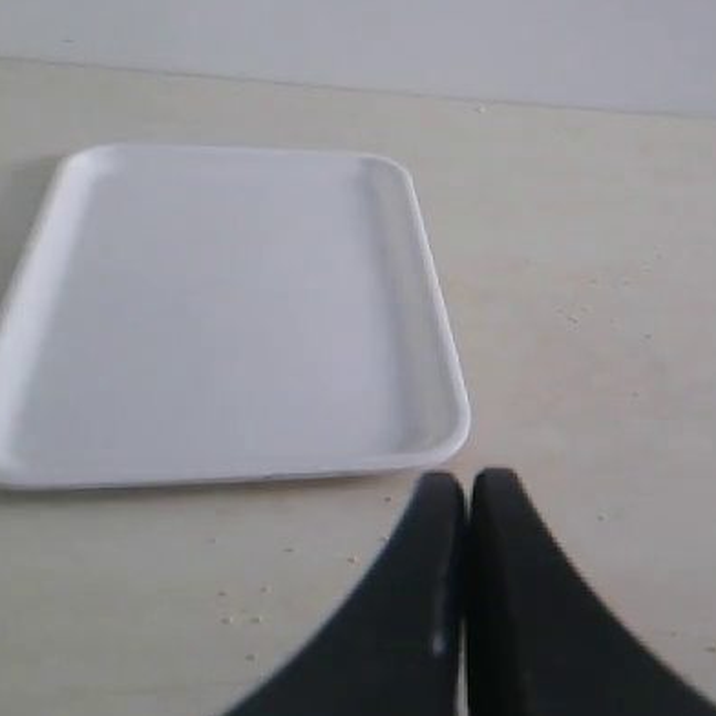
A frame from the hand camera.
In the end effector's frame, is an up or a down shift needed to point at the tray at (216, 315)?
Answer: Down.
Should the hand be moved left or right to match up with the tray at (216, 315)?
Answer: Left.
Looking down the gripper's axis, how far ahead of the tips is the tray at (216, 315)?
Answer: 30.8 cm.
